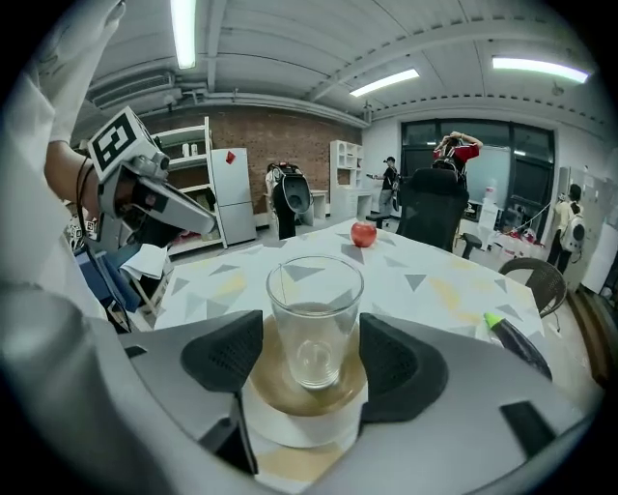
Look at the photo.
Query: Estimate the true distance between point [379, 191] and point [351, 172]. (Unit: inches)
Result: 37.3 inches
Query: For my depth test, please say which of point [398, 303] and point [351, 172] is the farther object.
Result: point [351, 172]
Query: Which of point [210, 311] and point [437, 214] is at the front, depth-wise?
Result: point [210, 311]
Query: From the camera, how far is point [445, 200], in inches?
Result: 31.3 inches
